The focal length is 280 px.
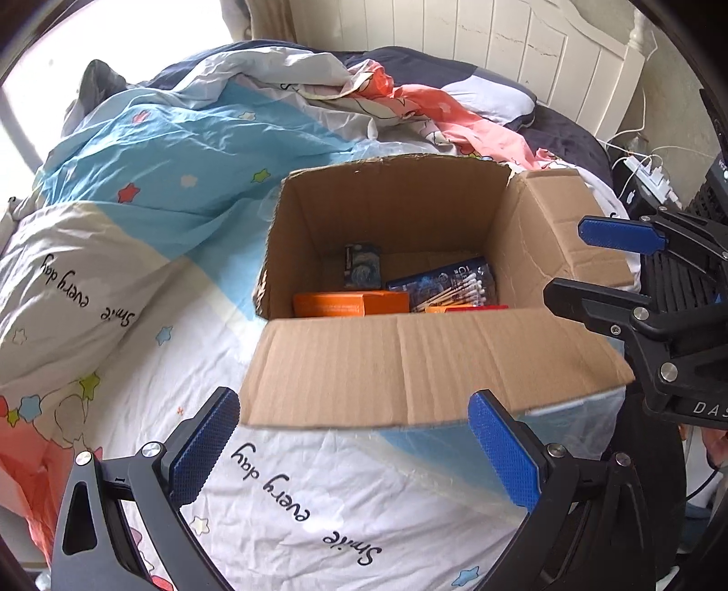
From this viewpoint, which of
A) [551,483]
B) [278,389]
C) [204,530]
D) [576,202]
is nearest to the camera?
[551,483]

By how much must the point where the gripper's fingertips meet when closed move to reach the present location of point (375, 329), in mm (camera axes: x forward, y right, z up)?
(36, 13, 24)

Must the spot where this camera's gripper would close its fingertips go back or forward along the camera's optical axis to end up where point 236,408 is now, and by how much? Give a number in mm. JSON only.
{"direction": "back", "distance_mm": 26}

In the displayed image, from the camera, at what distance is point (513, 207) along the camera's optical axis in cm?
25.8

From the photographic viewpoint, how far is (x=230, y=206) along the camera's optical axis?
1.370 ft

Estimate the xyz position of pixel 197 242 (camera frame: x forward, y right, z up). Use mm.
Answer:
(388, -247, 109)

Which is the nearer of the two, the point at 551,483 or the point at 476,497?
the point at 551,483

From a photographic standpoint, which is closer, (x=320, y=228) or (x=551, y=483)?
(x=551, y=483)

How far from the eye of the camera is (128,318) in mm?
344

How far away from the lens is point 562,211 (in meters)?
0.198

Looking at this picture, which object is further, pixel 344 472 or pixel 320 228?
pixel 320 228

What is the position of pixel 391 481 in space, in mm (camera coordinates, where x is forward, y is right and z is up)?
(262, 42, -185)

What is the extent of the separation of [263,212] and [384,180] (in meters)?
0.239

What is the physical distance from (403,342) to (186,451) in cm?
12.1

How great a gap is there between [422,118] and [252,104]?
357 mm

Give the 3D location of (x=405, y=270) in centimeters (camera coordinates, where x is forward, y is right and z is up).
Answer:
(36.7, 7.0, 5.4)

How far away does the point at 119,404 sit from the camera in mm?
311

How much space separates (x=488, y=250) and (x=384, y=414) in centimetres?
30.3

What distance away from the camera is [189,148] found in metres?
0.311

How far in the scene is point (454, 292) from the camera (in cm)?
31.3

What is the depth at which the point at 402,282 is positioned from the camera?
326 mm

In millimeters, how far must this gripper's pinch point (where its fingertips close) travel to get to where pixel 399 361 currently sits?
28

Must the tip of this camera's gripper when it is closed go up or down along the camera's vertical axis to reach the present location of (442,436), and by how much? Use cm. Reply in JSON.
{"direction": "down", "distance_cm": 10.4}

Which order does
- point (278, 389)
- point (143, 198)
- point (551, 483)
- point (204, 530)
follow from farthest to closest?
point (143, 198), point (204, 530), point (278, 389), point (551, 483)

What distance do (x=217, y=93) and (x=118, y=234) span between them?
0.310 metres

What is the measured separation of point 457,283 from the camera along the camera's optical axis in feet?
1.035

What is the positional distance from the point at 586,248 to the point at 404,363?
202 mm
